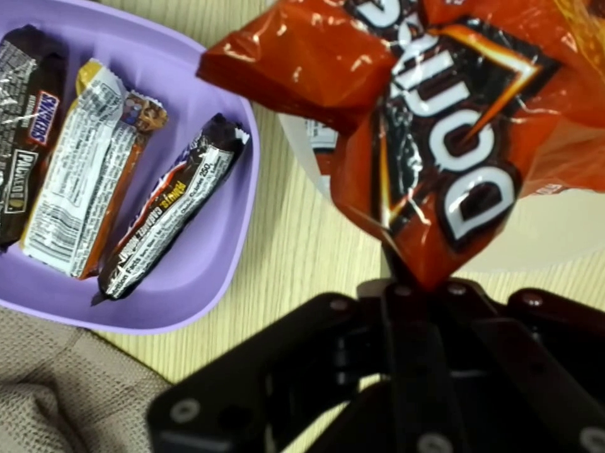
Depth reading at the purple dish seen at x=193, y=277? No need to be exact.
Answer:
31 cm.
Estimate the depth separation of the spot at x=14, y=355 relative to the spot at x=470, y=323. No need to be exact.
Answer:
23 cm.
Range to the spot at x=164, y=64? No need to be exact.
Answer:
26 cm.
